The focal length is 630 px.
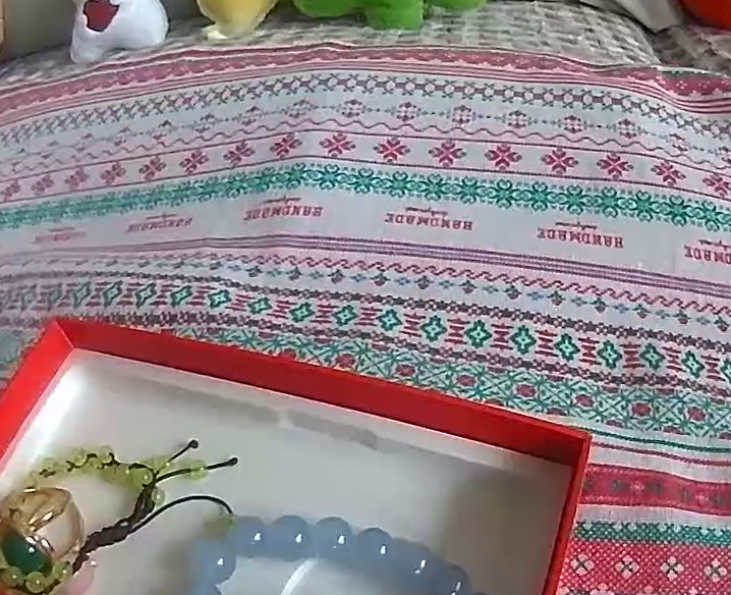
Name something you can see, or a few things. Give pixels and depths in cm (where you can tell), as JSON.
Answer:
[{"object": "blue bead bracelet", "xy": [339, 546]}, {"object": "green stone", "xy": [24, 552], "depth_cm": 14.7}, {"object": "red box", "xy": [329, 375], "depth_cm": 17.3}, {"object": "green bead bracelet", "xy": [90, 467]}]

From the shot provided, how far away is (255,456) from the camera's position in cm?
17.7

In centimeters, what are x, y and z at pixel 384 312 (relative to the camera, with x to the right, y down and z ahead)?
(0.8, 0.6, 26.3)

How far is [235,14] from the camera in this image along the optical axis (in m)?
0.549

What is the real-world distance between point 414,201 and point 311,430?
165mm

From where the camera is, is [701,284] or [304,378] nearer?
[304,378]

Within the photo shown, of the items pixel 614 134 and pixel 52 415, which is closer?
pixel 52 415

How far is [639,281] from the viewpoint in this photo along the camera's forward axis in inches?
10.63

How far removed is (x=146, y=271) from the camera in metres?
0.288

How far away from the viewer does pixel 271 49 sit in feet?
1.414

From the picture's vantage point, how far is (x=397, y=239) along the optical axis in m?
0.297

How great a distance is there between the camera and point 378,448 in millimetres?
171

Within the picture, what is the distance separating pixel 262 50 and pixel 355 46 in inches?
2.59

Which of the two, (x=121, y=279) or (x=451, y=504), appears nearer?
(x=451, y=504)

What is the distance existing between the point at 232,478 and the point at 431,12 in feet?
1.662

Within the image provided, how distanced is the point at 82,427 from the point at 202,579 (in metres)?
0.076

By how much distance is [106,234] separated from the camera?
0.337 m

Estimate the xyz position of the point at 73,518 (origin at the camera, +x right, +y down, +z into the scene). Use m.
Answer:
(-0.086, 0.060, 0.162)
